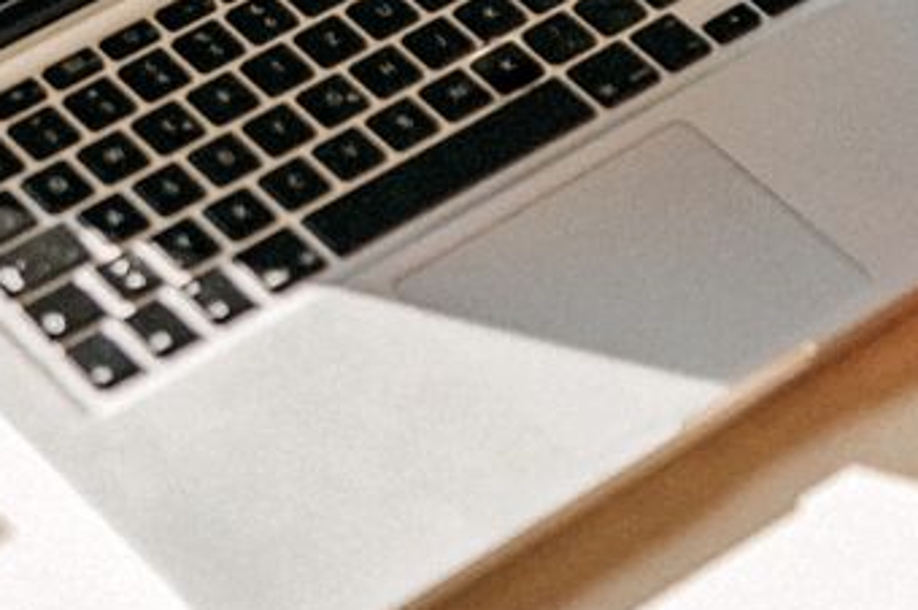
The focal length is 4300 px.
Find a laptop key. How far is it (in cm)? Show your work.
Position in the image: (449, 165)
Edge pixels: (319, 238), (581, 95)
Apparent span = √((581 − 319)² + (238 − 95)²) = 298 px
True span ≈ 8.3 cm
Depth = focal length × true span / apparent span = 4300 × 8.3 / 298 = 119.8 cm
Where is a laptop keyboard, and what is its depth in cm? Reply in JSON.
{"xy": [355, 76], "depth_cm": 120.8}
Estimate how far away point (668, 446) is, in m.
1.149
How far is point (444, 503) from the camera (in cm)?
112.5
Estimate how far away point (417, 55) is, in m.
1.214
